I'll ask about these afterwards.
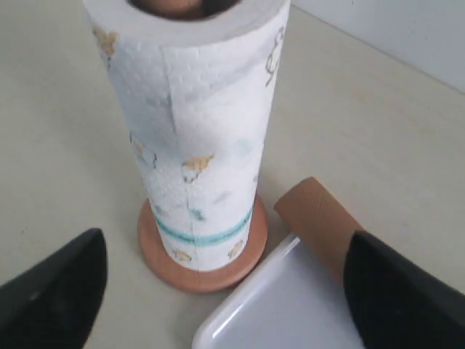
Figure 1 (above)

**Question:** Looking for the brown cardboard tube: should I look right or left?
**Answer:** right

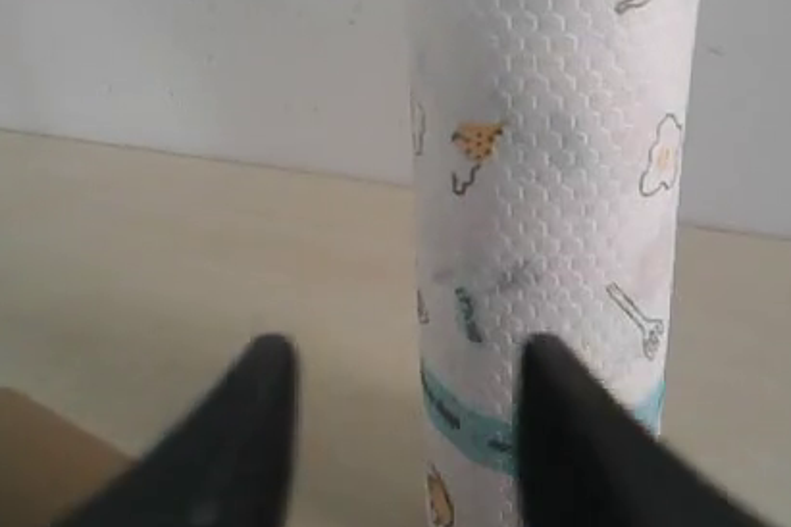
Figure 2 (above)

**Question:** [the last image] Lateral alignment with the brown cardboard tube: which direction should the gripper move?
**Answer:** left

